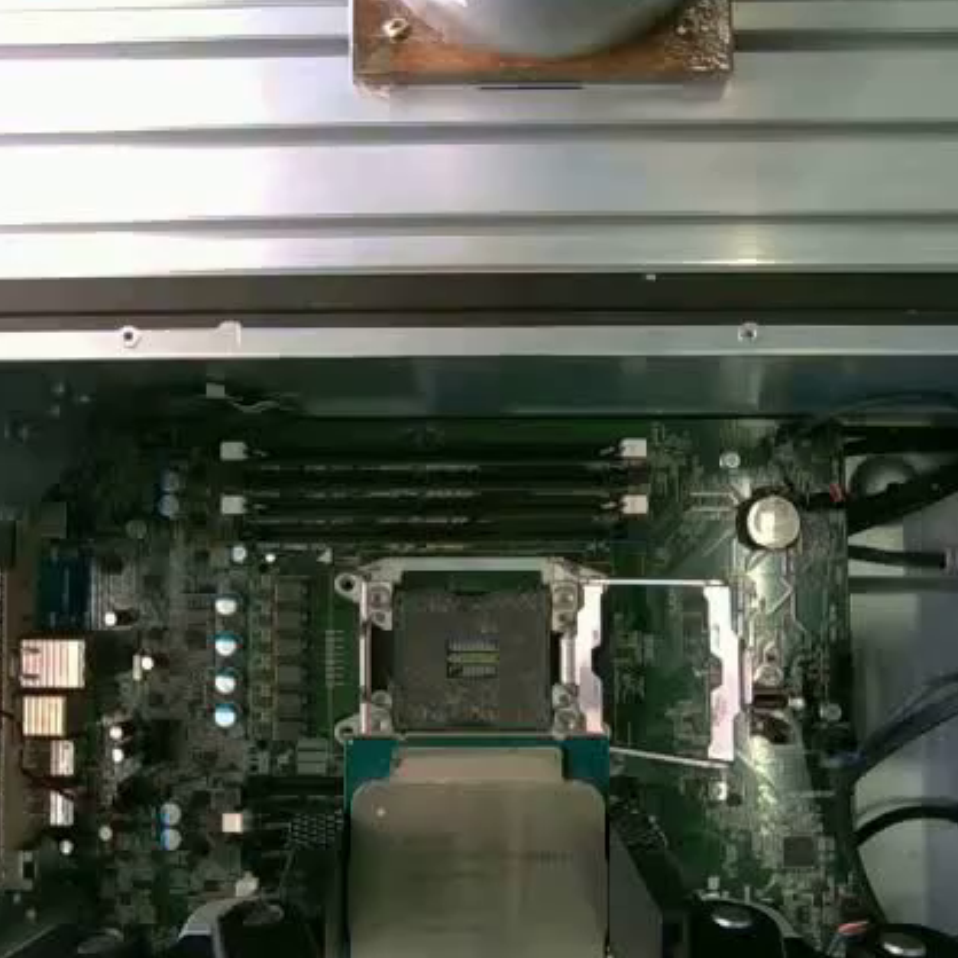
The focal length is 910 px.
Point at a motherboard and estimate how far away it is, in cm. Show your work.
Pixel: (214, 546)
Endpoints: (21, 669), (849, 674)
Size in the image = sqrt((849 - 21)^2 + (674 - 669)^2) = 828 px
Actual size: about 30.0 cm
Distance = focal length * actual size / size in the image = 910 * 30.0 / 828 = 33.0 cm
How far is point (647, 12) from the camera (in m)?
0.356
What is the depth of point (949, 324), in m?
0.198
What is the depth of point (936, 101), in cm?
37.5
